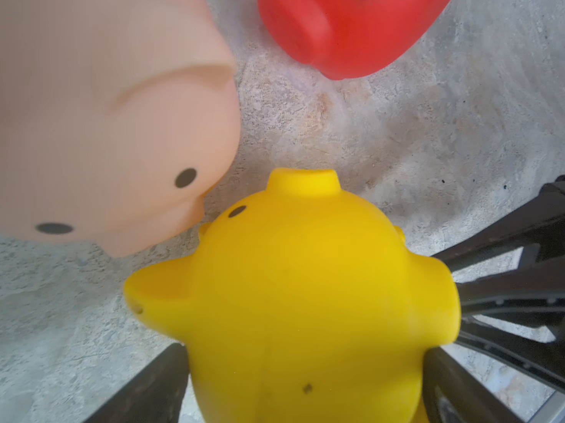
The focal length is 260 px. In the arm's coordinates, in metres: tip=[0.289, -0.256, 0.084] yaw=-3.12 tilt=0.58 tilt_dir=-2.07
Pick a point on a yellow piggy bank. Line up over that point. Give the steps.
Yellow piggy bank: at (335, 361)
Going straight down, the gripper lands at: (302, 350)
Offset right in the image ~ 0.003 m
Offset up in the image ~ 0.006 m (measured parallel to the ground, though from here the point appears below the landing spot)
Image right, in the arm's axes = (cos(yaw), sin(yaw)) = (cos(-3.12), sin(-3.12)) = (-1.000, -0.022)
Image up, in the arm's axes = (-sin(yaw), cos(yaw)) = (0.022, -1.000)
Move = offset right * image right + offset up * image up = 0.003 * (-1.000, -0.022) + 0.006 * (0.022, -1.000) = (-0.003, -0.006) m
Goal = tip + move = (0.289, -0.256) + (-0.003, -0.006) = (0.286, -0.262) m
Length of the move = sqrt((-0.003)**2 + (-0.006)**2) = 0.007 m
Lined up before the move (within 0.02 m)? 0.007 < 0.02, so yes
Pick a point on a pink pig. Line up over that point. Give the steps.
Pink pig: at (91, 105)
Going straight down, the gripper lands at: (302, 350)
Offset right in the image ~ -0.058 m
Offset up in the image ~ 0.072 m
Image right, in the arm's axes = (cos(yaw), sin(yaw)) = (cos(-3.12), sin(-3.12)) = (-1.000, -0.022)
Image up, in the arm's axes = (-sin(yaw), cos(yaw)) = (0.022, -1.000)
Move = offset right * image right + offset up * image up = -0.058 * (-1.000, -0.022) + 0.072 * (0.022, -1.000) = (0.060, -0.071) m
Goal = tip + move = (0.289, -0.256) + (0.060, -0.071) = (0.349, -0.327) m
Length of the move = sqrt(0.060**2 + (-0.071)**2) = 0.093 m
Lined up before the move (within 0.02 m)? 0.093 >= 0.02, so no
